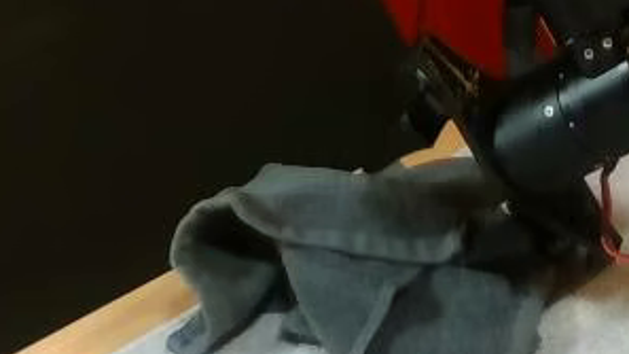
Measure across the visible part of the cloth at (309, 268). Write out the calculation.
Actual span ≈ 21.2 cm
Endpoints: (173, 252), (545, 298)
Span in pixels = √((545 - 173)² + (298 - 252)²) = 375 px
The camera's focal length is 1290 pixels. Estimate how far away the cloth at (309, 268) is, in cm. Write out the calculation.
Distance = focal length · actual span / span in pixels = 1290 · 21.2 / 375 = 72.9 cm
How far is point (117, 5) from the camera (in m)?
1.29
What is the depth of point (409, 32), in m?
1.61
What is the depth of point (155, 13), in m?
1.33
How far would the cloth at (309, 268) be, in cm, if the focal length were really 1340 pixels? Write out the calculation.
Distance = focal length · actual span / span in pixels = 1340 · 21.2 / 375 = 75.8 cm
